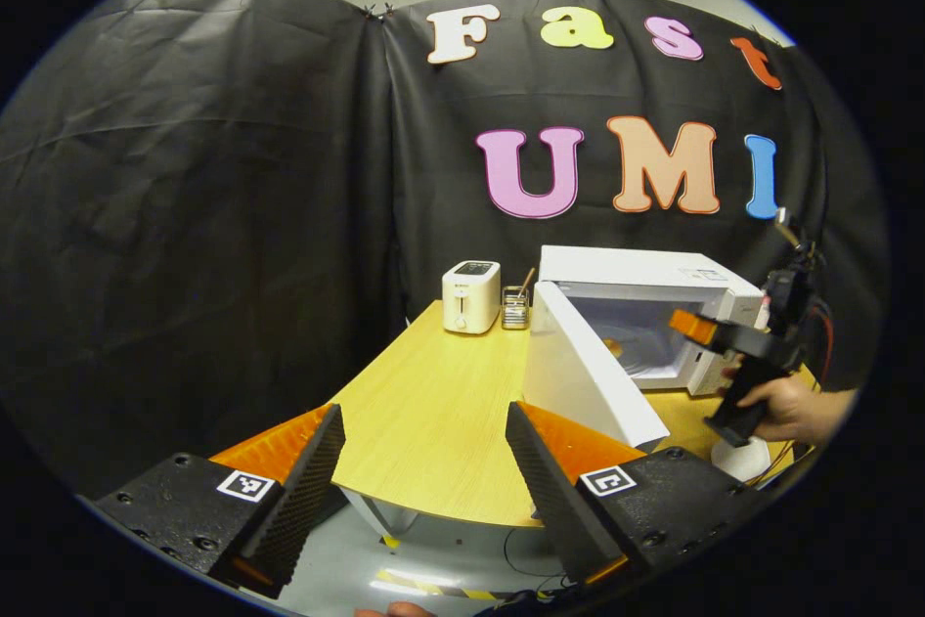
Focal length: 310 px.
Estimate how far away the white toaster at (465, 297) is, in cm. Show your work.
True span ≈ 13.2 cm
Edge pixels: (442, 297), (499, 297)
Apparent span = 499 - 442 = 57 px
Depth = focal length · true span / apparent span = 310 · 13.2 / 57 = 71.8 cm
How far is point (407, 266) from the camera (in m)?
0.978
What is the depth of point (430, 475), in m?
0.325
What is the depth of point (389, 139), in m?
0.881
